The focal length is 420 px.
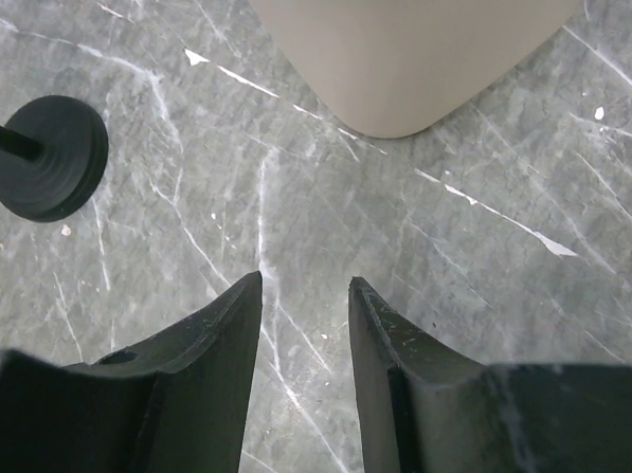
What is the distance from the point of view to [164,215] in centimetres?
32.0

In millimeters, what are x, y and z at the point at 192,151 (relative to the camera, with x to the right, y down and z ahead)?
(-96, -66, 323)

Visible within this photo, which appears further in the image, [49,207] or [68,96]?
[68,96]

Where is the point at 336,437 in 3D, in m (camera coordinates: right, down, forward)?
(0.013, 0.126, 0.259)

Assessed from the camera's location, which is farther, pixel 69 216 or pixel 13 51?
pixel 13 51

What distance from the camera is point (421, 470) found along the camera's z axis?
0.187 feet

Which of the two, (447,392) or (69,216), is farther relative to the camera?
(69,216)

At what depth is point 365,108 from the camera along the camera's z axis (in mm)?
274

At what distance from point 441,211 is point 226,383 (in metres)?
0.204

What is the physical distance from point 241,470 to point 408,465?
9.76 inches

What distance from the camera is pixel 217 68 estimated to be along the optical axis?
330mm

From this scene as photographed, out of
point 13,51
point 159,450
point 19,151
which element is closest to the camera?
point 159,450

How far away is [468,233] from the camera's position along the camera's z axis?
0.849 feet

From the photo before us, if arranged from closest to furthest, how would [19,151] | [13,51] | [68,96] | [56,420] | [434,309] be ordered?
[56,420]
[434,309]
[19,151]
[68,96]
[13,51]

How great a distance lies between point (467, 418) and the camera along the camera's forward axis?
0.040 meters

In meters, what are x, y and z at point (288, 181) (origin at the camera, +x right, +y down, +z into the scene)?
(-0.020, -0.039, 0.297)

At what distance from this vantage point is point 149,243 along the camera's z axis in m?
0.319

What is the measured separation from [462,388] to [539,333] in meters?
0.234

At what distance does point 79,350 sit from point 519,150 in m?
0.347

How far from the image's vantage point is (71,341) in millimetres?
323

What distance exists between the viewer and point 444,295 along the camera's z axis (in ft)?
0.841

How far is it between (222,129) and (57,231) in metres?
0.165

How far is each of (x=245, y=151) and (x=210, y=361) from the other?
0.809ft
